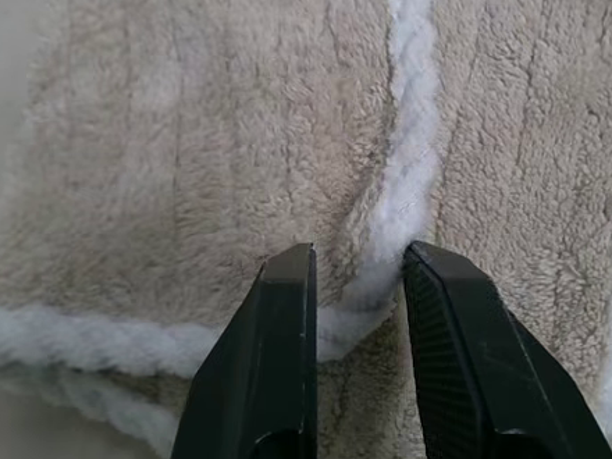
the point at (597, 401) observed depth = 0.101 m
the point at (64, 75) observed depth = 0.115 m
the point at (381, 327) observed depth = 0.099 m
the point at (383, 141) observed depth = 0.104 m
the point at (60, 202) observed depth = 0.109 m
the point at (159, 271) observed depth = 0.103 m
